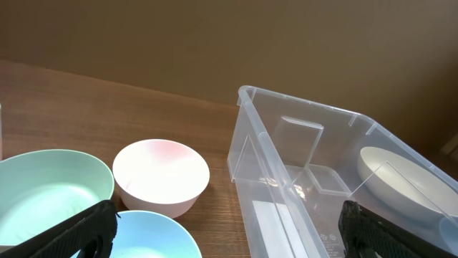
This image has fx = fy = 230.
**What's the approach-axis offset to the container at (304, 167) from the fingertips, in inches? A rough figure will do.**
13 inches along the approach axis.

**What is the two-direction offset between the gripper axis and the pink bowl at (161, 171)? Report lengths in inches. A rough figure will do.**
To line the gripper up with the pink bowl at (161, 171) in its own frame, it should move 4 inches to the left and 5 inches down.

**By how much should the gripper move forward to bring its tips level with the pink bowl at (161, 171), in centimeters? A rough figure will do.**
Looks like 21 centimeters.

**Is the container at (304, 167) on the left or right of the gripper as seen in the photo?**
For the container at (304, 167), it's right.

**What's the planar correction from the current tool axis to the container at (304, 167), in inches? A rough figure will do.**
The gripper should go 6 inches to the right and 8 inches down.

